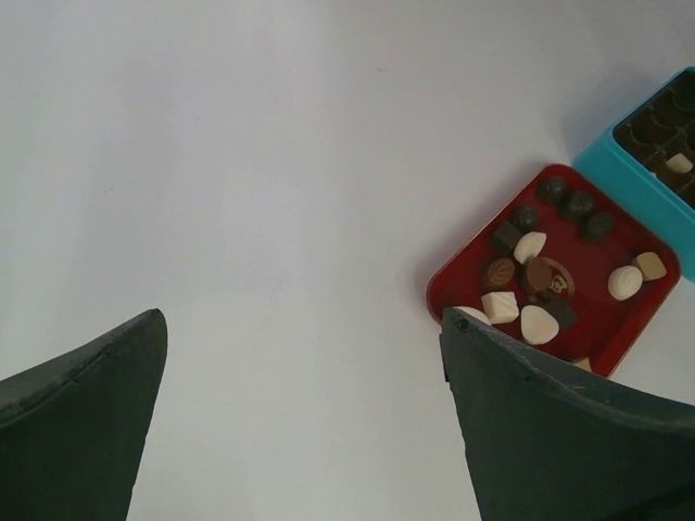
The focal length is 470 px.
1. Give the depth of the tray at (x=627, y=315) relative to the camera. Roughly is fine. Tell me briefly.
Looking through the camera, the tray at (x=627, y=315) is about 47 cm away.
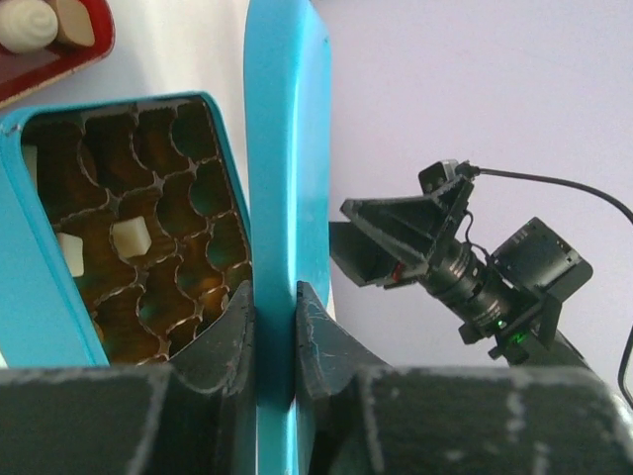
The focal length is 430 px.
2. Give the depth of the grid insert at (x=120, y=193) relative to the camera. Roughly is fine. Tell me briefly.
Looking through the camera, the grid insert at (x=120, y=193) is about 25 cm away.
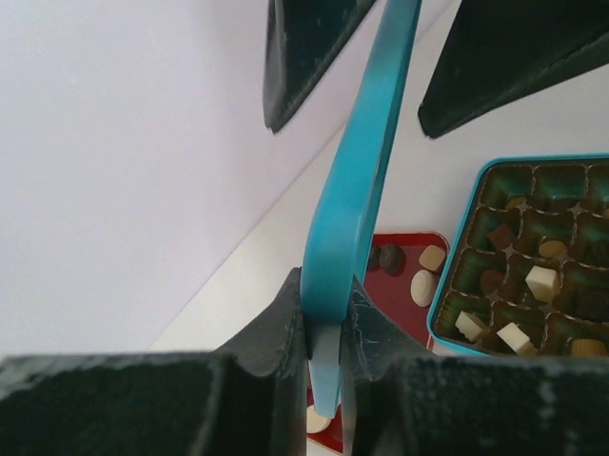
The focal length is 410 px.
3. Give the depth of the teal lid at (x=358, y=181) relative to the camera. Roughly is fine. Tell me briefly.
Looking through the camera, the teal lid at (x=358, y=181) is about 10 cm away.
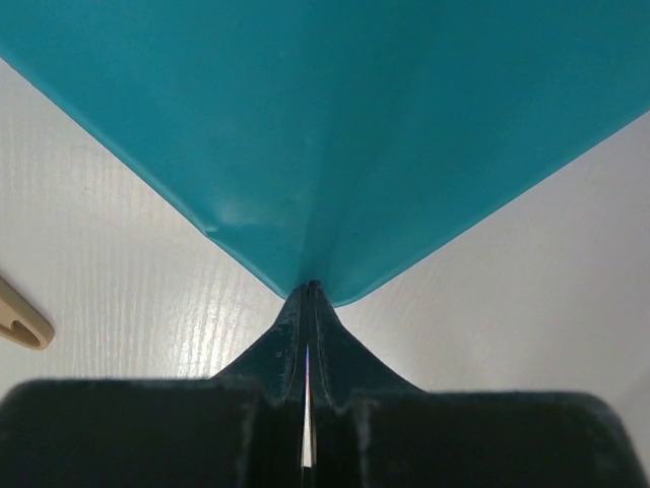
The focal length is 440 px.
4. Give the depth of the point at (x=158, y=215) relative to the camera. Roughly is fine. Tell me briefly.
Looking through the camera, the point at (x=158, y=215) is about 21 cm away.
